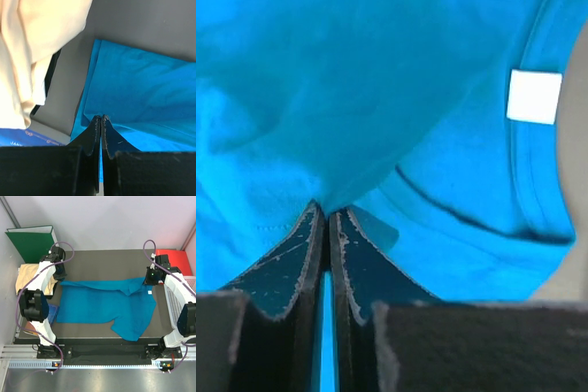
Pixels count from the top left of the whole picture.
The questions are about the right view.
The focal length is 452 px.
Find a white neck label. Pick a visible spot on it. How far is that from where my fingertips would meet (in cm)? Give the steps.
Where the fingertips would meet: at (328, 207), depth ≈ 14.9 cm
White neck label: at (534, 96), depth ≈ 23.3 cm
Forward = object depth - fingertip depth = 23.3 - 14.9 = 8.4 cm
Right of the fingertips ≈ 10.5 cm
Down from the fingertips ≈ -4.6 cm
Distance = sqrt(forward^2 + right^2 + down^2) = sqrt(8.4^2 + 10.5^2 + (-4.6)^2) = 14.2 cm
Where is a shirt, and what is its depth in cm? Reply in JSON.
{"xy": [259, 62], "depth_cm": 25.8}
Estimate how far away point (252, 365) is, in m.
0.034
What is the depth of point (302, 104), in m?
0.245
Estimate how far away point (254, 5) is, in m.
0.258
